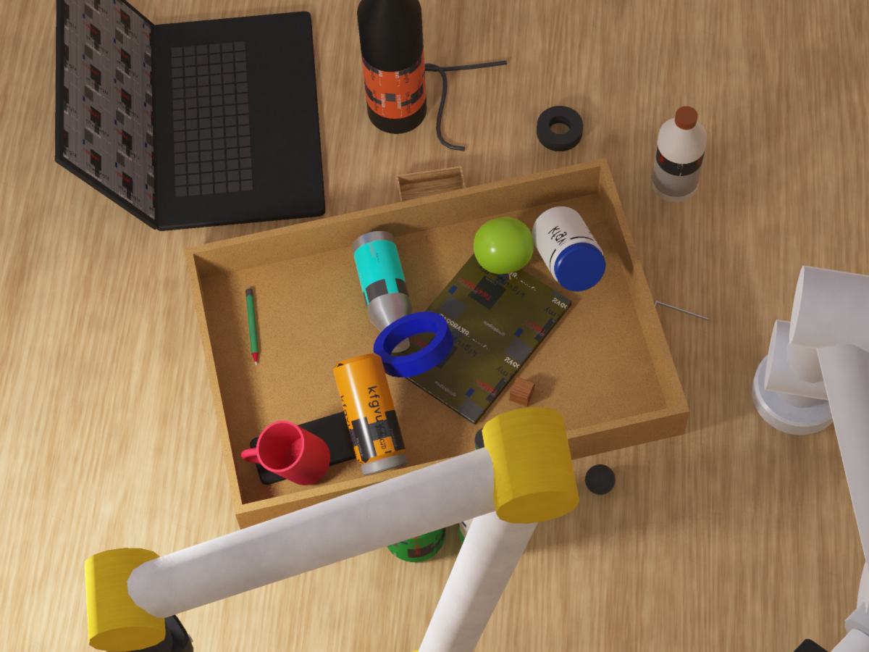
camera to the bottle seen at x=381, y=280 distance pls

7.8 ft.

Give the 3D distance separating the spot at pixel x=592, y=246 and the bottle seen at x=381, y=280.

1.0 ft.

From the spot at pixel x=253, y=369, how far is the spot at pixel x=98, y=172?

1.1 ft.

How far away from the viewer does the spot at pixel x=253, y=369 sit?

7.9 ft.

